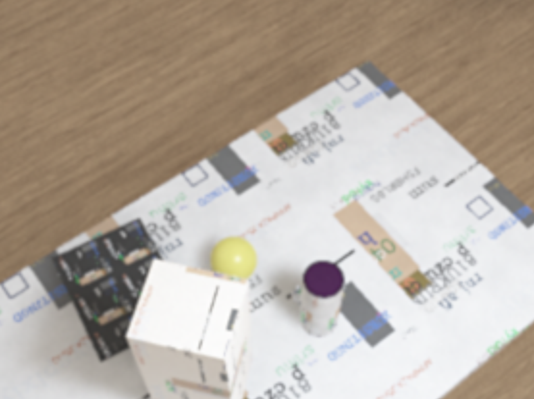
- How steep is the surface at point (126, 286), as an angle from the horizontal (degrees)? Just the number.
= 0
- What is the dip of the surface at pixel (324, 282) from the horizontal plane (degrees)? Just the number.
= 1
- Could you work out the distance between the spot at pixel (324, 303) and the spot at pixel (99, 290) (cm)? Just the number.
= 32.4
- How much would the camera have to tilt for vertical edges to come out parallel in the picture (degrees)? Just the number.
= 58
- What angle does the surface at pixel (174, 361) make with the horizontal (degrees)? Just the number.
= 90
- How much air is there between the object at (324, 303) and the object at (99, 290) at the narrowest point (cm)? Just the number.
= 14.8
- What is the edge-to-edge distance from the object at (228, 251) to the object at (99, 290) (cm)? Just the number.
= 5.2
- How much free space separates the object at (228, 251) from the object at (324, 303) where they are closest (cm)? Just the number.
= 8.1
